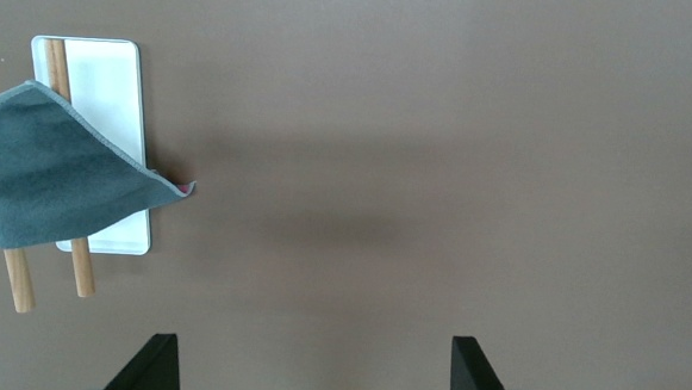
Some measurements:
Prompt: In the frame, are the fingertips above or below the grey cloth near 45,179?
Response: below

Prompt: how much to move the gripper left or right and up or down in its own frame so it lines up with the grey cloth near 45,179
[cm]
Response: left: 24; up: 3

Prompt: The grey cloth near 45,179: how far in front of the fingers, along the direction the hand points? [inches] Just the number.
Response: 9

